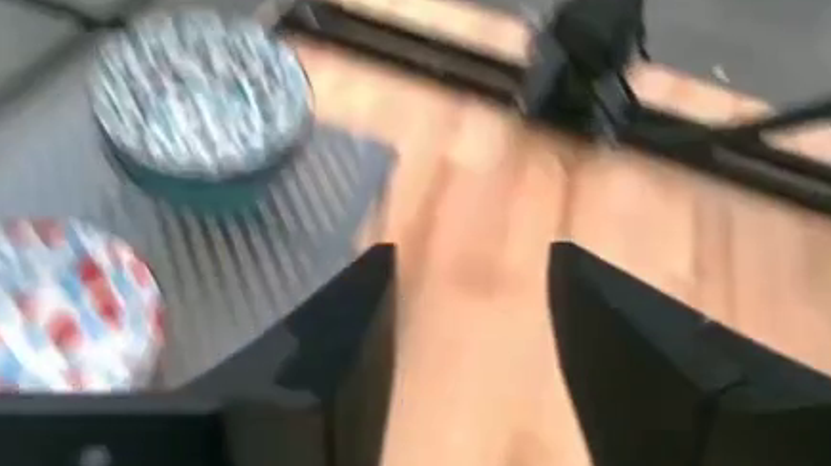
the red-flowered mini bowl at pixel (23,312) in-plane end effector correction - Left 209 mm, down 116 mm.
